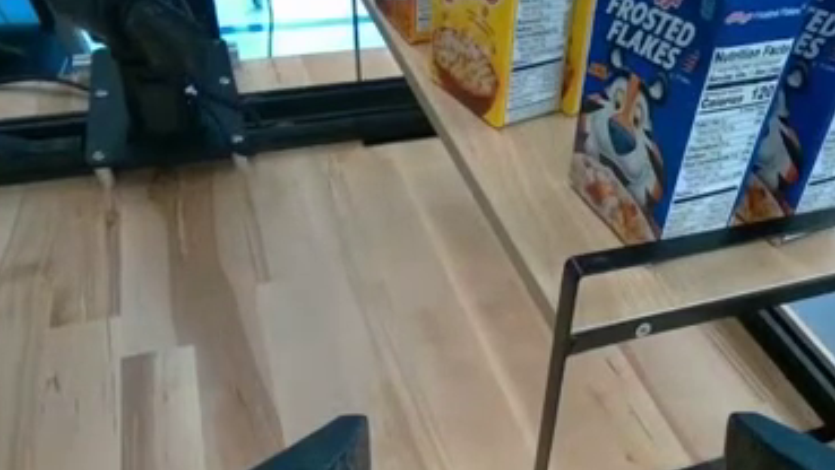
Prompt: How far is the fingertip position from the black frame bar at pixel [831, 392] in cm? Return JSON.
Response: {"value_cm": 40.3}

